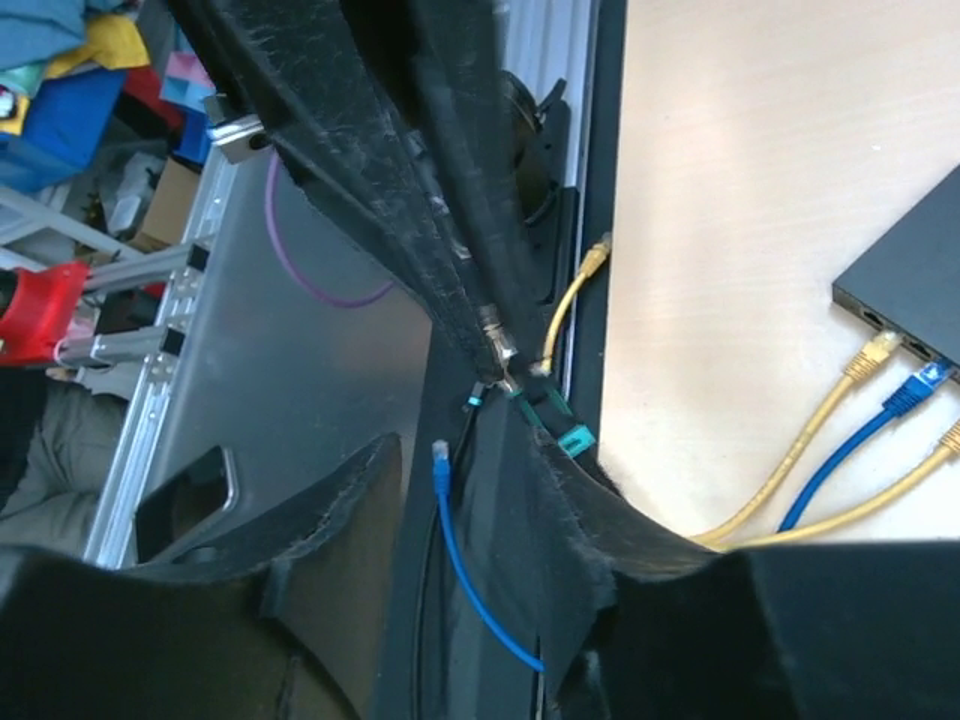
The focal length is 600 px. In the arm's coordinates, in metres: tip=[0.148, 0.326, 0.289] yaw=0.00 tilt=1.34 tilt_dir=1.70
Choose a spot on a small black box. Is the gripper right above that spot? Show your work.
Small black box: at (902, 285)
Going straight down, the gripper lands at: (681, 553)
Offset right in the image ≈ 0.146 m
Offset up in the image ≈ 0.131 m
Image right, in the arm's axes = (cos(yaw), sin(yaw)) = (cos(0.00), sin(0.00)) = (1.000, 0.000)
Image up, in the arm's axes = (-sin(yaw), cos(yaw)) = (0.000, 1.000)
Move = offset right · image right + offset up · image up = 0.146 · (1.000, 0.000) + 0.131 · (0.000, 1.000) = (0.146, 0.131) m
Target = tip + move = (0.148, 0.326) + (0.146, 0.131) = (0.294, 0.457) m
Distance to move = √(0.146² + 0.131²) = 0.196 m
Lined up (within 0.02 m)? 0.196 ≥ 0.02, so no
